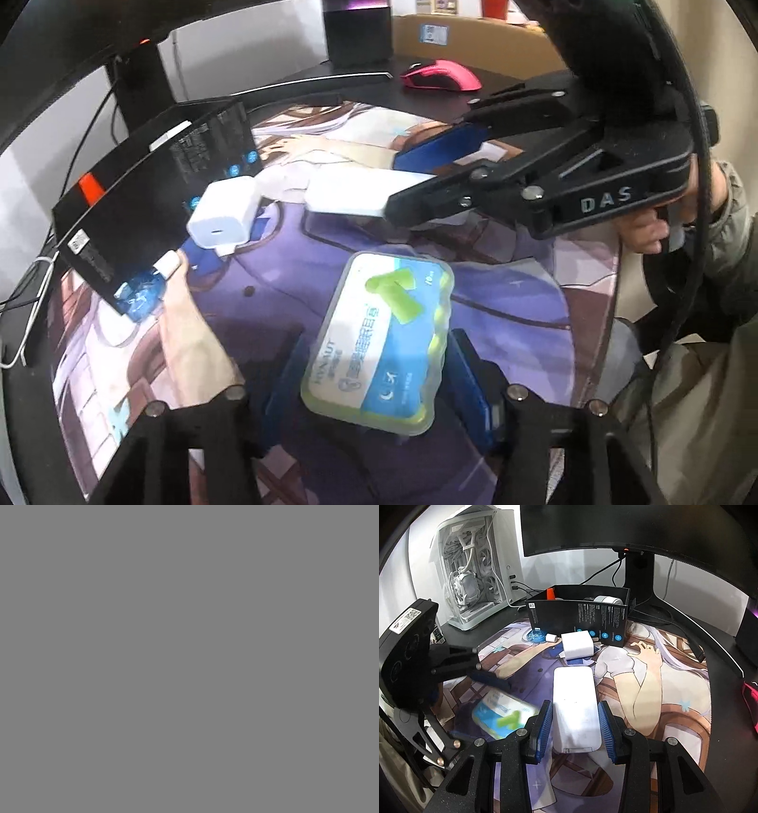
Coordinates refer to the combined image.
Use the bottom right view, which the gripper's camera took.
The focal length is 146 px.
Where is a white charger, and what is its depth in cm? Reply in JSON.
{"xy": [577, 644], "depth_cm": 19.9}
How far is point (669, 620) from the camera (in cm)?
30.3
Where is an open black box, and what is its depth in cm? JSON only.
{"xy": [578, 616], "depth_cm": 21.7}
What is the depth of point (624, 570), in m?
0.484
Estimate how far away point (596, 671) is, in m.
0.195
